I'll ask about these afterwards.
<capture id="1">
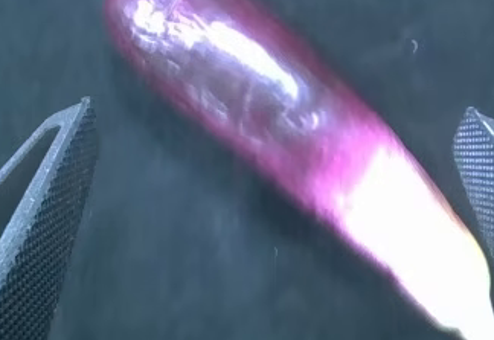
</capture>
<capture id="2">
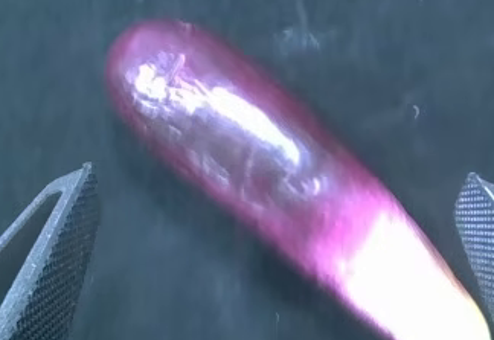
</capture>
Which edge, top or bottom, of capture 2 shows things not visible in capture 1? Top.
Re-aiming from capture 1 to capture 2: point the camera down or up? Up.
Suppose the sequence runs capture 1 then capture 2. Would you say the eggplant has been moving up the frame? No.
